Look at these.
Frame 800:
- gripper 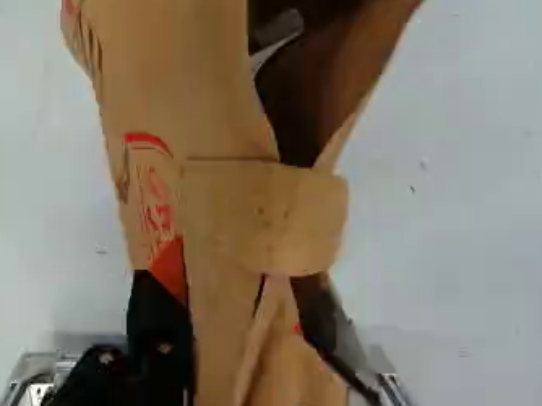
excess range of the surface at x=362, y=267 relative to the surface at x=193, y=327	53.4 cm.
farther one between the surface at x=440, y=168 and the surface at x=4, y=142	The surface at x=440, y=168.
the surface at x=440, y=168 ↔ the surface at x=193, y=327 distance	58.2 cm.
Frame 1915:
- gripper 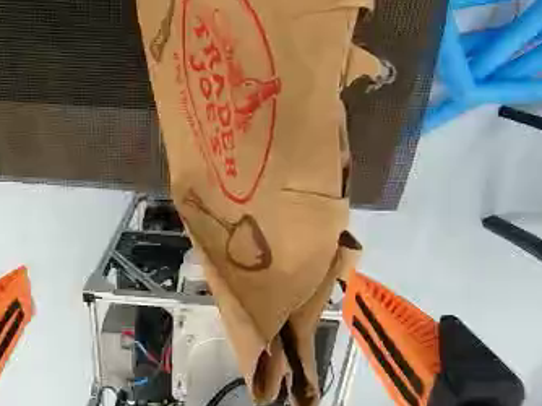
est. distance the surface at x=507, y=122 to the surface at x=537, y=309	73.4 cm.
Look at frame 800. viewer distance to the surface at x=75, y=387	10.6 cm.
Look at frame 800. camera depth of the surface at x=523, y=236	71.0 cm.
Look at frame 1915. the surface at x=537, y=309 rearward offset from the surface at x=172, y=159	111.7 cm.
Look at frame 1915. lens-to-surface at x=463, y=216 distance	138.0 cm.
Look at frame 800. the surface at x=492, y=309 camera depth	74.8 cm.
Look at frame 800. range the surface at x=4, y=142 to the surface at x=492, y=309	83.4 cm.
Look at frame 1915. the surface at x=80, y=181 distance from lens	51.5 cm.
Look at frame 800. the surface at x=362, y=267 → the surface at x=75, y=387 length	59.7 cm.
